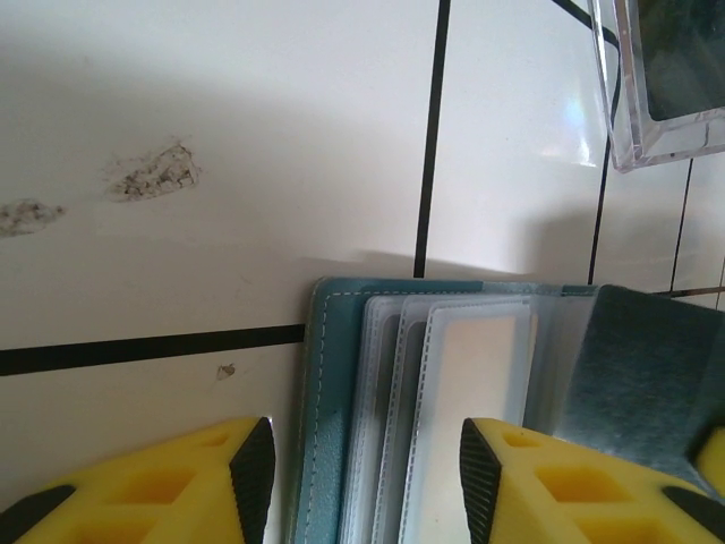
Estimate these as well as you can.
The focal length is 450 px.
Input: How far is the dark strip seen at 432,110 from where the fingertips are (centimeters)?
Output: roughly 7.9 cm
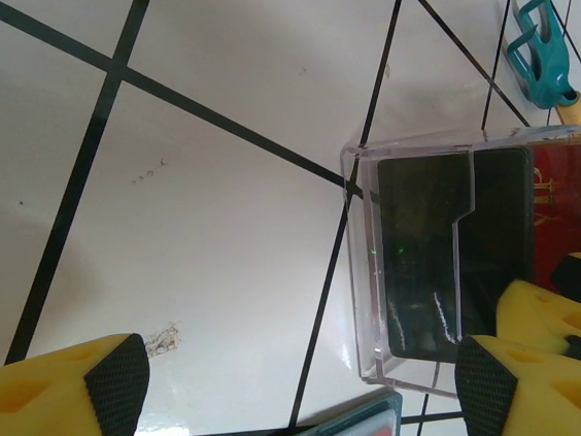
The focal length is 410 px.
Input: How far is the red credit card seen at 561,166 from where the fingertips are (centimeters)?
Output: roughly 15.1 cm
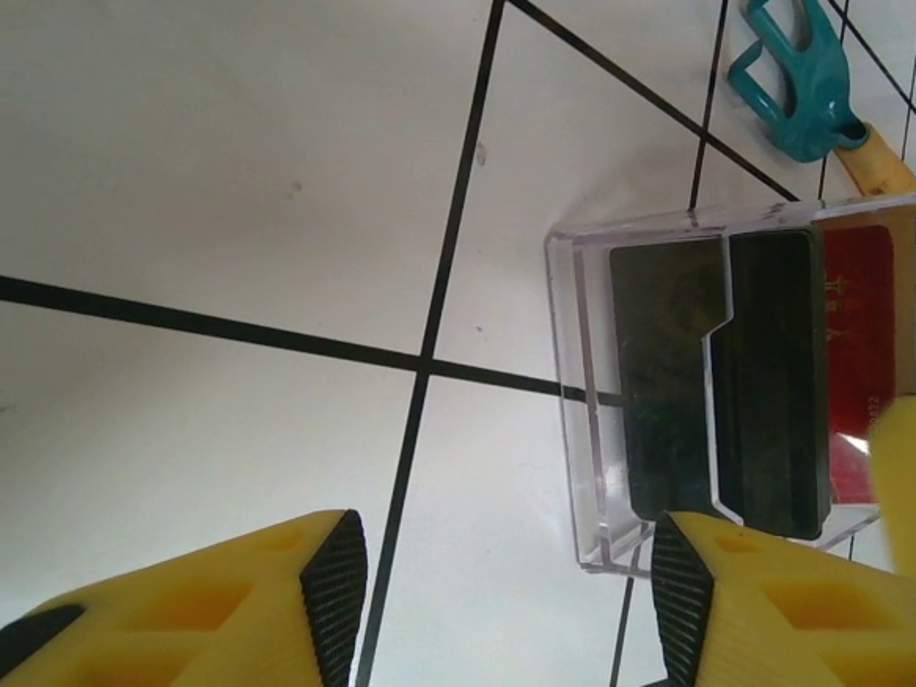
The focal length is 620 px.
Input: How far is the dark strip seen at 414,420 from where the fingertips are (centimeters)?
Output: roughly 6.3 cm
